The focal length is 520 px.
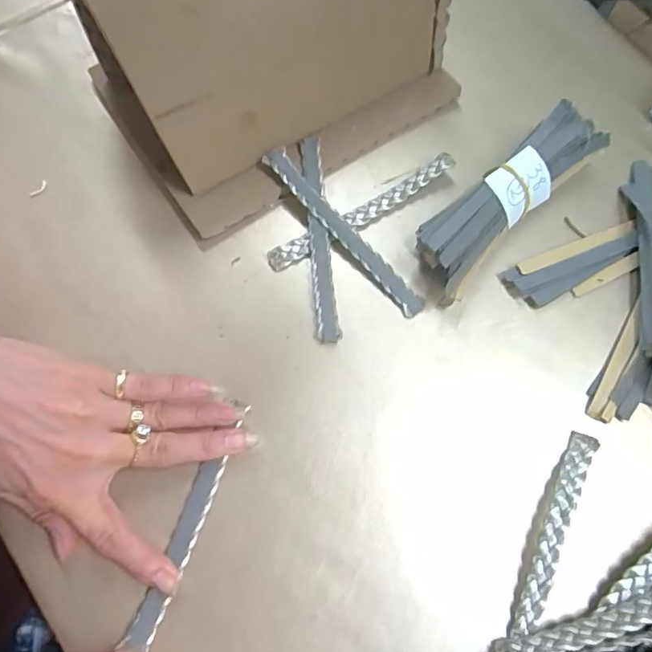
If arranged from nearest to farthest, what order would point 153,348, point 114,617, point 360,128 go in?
1. point 114,617
2. point 153,348
3. point 360,128

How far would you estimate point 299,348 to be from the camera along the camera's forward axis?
30.8cm

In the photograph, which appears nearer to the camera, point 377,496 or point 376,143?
point 377,496

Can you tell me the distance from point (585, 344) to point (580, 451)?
0.066m

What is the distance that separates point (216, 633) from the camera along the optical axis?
0.260 m

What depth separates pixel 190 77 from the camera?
271mm

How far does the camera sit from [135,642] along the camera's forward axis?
25.2 centimetres

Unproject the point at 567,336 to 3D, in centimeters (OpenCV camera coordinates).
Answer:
(14.6, 0.7, 31.3)

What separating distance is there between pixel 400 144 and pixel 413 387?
16.7 cm

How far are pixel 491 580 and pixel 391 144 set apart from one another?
0.272 metres

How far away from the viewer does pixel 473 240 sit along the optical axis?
0.979 feet

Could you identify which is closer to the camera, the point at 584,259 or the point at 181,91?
the point at 181,91

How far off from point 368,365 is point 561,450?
116 millimetres

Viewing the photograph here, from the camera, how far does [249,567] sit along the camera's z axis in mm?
270

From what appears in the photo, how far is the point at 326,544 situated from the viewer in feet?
0.898

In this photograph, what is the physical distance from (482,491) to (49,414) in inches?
8.91

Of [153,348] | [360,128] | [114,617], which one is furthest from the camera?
[360,128]

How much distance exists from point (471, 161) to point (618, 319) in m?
0.138

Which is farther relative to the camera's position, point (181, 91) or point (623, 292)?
point (623, 292)

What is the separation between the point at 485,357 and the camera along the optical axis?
0.307m

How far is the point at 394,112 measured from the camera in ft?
1.153

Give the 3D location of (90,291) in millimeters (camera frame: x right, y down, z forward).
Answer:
(-146, -21, 320)

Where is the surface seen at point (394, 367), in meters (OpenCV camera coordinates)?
(0.040, 0.024, 0.304)
